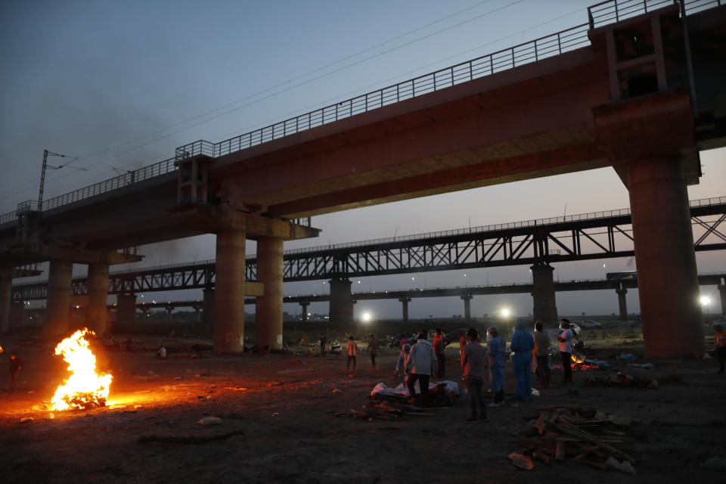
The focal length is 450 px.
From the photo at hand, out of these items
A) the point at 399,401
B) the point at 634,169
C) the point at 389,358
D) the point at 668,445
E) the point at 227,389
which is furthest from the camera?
the point at 389,358

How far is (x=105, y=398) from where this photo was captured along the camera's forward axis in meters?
11.8

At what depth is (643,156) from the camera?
18.3 meters

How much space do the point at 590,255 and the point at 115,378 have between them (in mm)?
49987

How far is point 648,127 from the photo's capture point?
54.0 ft

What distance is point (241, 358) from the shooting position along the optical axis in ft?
90.0

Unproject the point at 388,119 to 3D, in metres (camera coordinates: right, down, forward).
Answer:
(1.21, -5.81, 21.23)

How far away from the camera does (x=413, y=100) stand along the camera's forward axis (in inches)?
813

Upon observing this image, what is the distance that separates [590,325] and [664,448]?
69809mm

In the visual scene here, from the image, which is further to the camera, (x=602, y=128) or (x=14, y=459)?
(x=602, y=128)

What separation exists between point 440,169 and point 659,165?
9295 millimetres

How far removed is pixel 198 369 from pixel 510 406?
1665 cm

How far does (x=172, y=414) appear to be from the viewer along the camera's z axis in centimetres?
1045

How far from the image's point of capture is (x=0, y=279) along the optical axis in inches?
2483

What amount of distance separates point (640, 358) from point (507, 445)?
600 inches

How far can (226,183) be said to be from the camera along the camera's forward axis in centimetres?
2975

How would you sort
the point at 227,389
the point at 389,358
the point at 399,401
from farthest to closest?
the point at 389,358
the point at 227,389
the point at 399,401

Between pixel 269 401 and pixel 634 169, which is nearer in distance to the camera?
pixel 269 401

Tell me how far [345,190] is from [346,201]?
898 mm

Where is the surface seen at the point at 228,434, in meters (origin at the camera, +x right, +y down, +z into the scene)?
(-2.42, 3.47, 8.05)

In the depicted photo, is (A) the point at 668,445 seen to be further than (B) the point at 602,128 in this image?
No

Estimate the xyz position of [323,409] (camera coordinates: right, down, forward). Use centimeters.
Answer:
(-94, 397, 1058)

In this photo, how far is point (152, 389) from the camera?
15.1 metres
